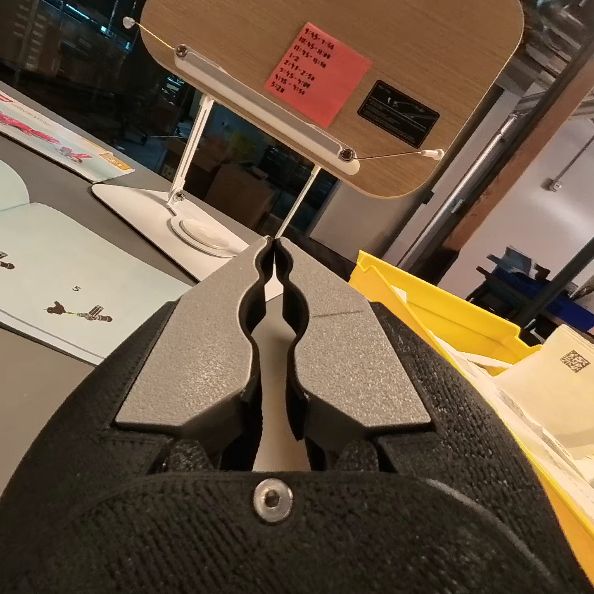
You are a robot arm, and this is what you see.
Estimate depth: the red sticky note at (317, 72). Report lengths in centimeters. A rough figure will do.
31 centimeters
I want to know how far the yellow bin at (450, 306) is from the red sticky note at (317, 72). Report lengths in centimeters. A rough figure will do.
27 centimeters
Give me the range from the camera to the yellow bin at (450, 306). Report lengths in centimeters. A rough figure will do.
35 centimeters
